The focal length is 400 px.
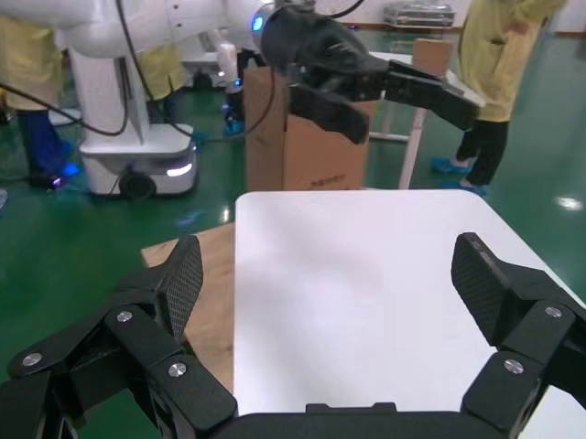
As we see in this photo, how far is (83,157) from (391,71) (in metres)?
2.147

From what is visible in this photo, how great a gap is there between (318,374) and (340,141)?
111.9 cm

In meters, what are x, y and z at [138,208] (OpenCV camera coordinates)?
(-0.841, -0.057, 2.204)

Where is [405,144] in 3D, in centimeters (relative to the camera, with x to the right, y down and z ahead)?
(86.4, -58.1, 305.3)

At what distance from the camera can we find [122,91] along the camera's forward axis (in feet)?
6.633

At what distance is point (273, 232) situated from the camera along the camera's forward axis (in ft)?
2.654

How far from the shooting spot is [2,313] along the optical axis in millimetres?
1606

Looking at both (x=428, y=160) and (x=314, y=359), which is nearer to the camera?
(x=314, y=359)

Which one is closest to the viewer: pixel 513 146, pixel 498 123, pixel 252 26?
pixel 252 26

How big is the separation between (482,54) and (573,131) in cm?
187.7

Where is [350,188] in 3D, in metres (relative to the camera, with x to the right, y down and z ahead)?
(0.241, -0.128, 1.674)

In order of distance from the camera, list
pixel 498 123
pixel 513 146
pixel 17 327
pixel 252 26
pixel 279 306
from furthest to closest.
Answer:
pixel 513 146 → pixel 498 123 → pixel 17 327 → pixel 279 306 → pixel 252 26

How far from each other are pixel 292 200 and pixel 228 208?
1.338 metres

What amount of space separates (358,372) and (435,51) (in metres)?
1.921

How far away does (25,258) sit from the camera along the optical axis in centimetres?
188.5

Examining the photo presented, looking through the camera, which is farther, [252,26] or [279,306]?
[279,306]

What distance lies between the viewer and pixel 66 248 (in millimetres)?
1937

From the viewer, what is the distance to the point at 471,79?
2142mm

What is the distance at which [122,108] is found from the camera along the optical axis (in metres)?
2.060

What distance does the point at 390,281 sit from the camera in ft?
2.268

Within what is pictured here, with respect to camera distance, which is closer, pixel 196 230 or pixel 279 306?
pixel 279 306

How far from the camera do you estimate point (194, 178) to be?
2.394 meters

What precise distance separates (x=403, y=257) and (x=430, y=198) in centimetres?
23.4
